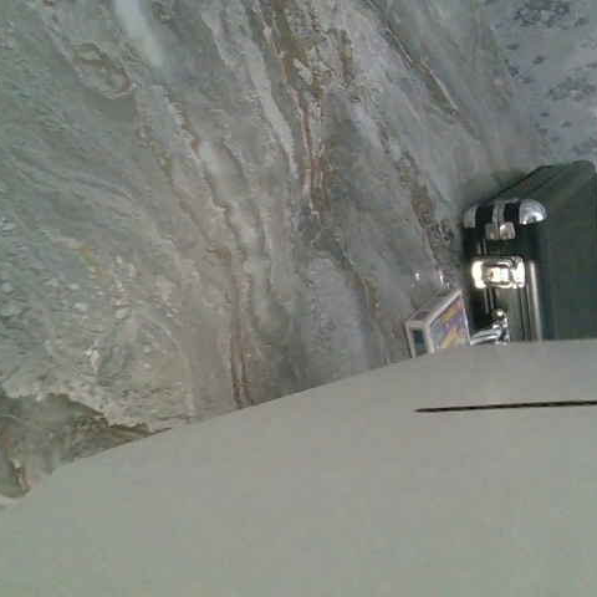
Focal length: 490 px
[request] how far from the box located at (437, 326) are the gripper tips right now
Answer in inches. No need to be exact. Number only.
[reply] 10
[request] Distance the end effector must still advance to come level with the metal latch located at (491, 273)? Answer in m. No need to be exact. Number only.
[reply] 0.29
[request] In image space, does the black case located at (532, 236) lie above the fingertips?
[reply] yes
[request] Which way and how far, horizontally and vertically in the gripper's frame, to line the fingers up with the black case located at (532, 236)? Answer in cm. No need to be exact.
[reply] right: 16, then down: 4
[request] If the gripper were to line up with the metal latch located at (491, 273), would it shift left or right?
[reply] right
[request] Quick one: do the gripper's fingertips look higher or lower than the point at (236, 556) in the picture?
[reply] higher
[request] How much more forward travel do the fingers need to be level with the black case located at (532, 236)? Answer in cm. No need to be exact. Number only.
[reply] 29
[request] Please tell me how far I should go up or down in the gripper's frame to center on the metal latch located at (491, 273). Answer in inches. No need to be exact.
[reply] down: 3
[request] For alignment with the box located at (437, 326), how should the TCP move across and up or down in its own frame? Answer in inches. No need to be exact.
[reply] right: 3, then down: 4
